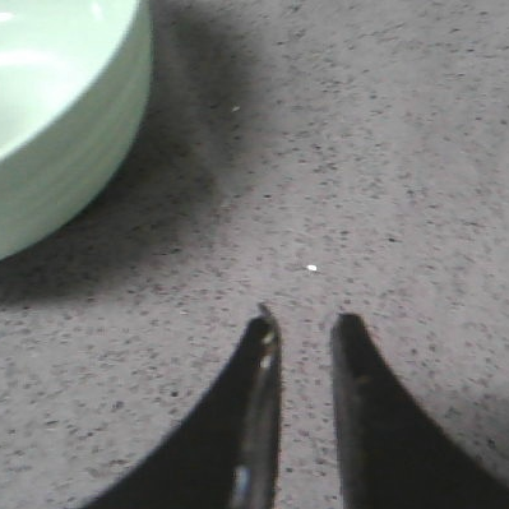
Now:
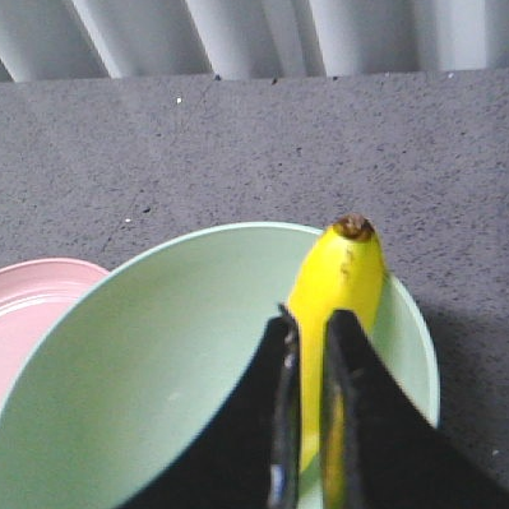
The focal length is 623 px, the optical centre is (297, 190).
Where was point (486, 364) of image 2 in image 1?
[233, 42]
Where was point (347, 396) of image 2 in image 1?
on the gripper
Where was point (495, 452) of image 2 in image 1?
[235, 108]
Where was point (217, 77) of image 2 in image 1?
out of view
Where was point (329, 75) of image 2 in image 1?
out of view
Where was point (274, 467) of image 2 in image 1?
on the gripper
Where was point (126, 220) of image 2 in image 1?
out of view
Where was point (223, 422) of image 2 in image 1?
on the gripper
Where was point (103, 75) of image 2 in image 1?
out of view
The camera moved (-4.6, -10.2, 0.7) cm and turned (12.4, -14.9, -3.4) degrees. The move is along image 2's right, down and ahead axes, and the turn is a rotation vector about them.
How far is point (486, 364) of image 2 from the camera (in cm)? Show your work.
Same point in image 1: (233, 42)
Lens distortion: small
Without the rotation = (233, 42) rotated by (-12.4, 14.9, 3.4) degrees = (401, 181)
Parallax in y = 181 - 364 = -183 px
Pixels from centre = 181 - 190 = -9 px
Depth = (focal length × move down - pixels from centre × move ahead) / parallax = (623 × (-10.2) - (-9) × 0.7) / (-183) = (-6354.6 - (-6.3)) / (-183) = -6348.3 / (-183) = 34.7 cm
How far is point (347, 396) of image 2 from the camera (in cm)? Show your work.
Same point in image 1: it moves with the camera, so can't triangulate
Depth by eye ≈ 8.3 cm
